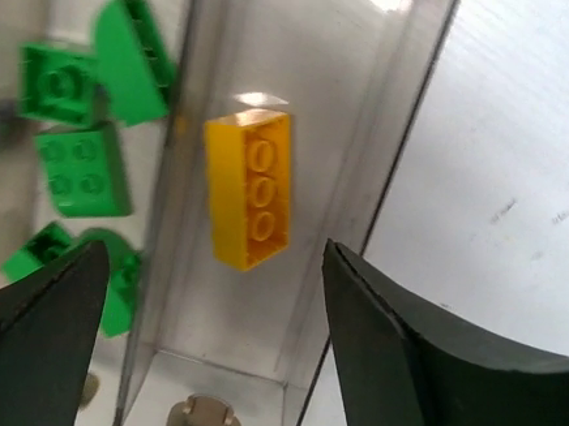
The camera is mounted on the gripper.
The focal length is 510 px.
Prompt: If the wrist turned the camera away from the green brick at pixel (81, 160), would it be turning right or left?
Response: Right

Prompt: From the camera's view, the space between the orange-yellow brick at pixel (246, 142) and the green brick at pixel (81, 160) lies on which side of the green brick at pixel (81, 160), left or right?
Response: Right

